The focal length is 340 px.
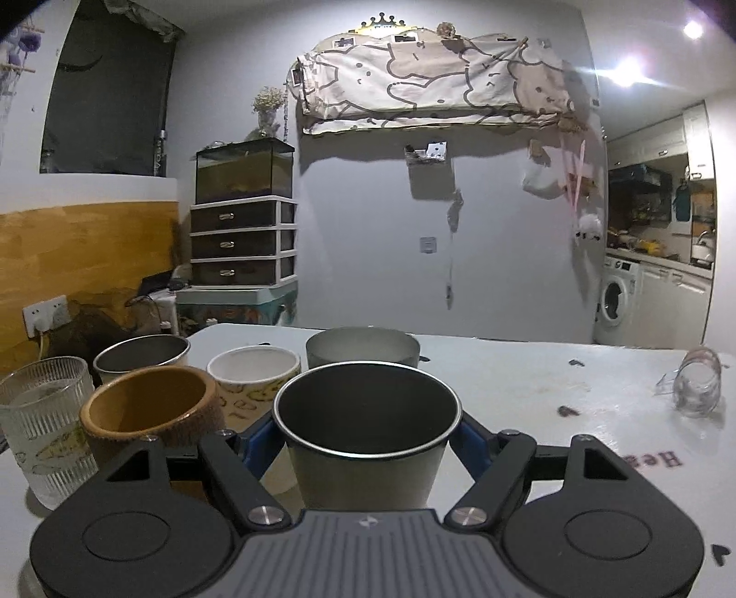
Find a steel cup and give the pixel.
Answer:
[368, 456]

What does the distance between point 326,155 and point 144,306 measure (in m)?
0.775

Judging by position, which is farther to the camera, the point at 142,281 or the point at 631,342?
the point at 631,342

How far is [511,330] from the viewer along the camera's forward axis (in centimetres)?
111.9

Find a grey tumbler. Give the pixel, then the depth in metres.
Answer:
(364, 350), 0.225 metres

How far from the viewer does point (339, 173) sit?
1.065m

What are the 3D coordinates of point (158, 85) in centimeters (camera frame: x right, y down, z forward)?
(-89.4, -107.1, 96.1)

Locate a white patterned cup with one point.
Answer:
[253,375]

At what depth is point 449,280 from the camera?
1116 mm

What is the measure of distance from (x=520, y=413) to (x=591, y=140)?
109.7 centimetres

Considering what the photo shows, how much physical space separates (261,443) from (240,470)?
0.128ft

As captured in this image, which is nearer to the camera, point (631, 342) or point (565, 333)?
point (565, 333)

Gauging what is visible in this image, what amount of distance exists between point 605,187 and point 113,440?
135.7 cm

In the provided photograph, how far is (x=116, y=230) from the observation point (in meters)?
0.882

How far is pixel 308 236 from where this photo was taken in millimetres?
1152

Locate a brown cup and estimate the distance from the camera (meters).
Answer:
(147, 410), 0.150 meters

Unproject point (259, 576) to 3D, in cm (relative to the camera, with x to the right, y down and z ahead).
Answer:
(-1.8, 4.0, 4.5)

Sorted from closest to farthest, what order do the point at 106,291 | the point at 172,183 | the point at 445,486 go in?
the point at 445,486 < the point at 106,291 < the point at 172,183

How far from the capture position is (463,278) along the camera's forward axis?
3.624 feet

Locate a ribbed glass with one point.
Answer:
(42, 419)

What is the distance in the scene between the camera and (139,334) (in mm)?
854

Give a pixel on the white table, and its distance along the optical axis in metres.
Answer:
[529, 382], 0.404 metres

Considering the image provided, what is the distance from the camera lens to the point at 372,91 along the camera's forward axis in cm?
92.1
